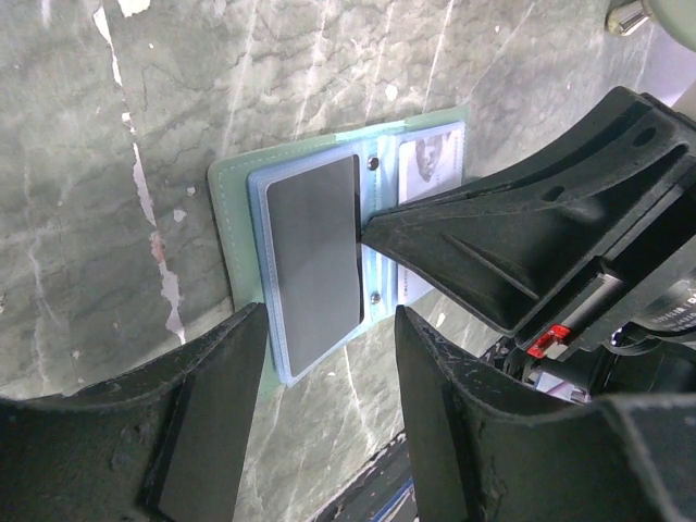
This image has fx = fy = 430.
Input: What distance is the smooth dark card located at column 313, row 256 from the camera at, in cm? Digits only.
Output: 17.7
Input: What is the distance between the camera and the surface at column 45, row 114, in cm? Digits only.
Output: 10.6
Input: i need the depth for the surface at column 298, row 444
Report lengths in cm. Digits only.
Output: 21.9
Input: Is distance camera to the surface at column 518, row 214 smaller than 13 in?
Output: Yes
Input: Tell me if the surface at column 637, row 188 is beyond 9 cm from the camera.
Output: Yes
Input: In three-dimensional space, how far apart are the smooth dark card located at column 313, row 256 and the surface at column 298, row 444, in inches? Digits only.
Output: 4.2
